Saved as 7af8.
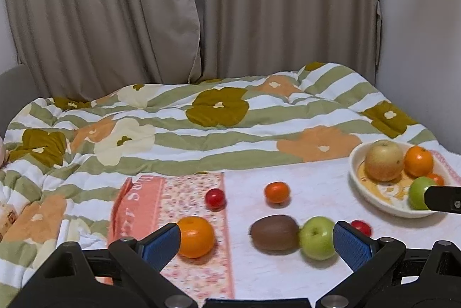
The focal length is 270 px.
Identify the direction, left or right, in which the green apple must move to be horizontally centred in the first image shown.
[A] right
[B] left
B
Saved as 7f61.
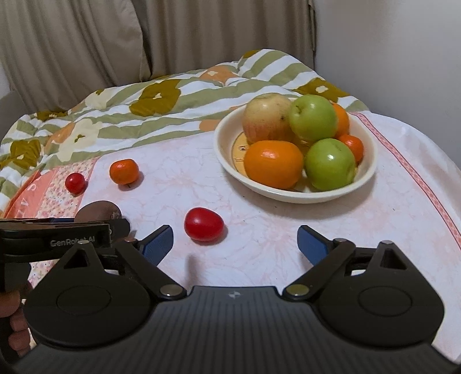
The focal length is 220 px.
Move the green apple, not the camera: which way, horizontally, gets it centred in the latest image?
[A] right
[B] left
B
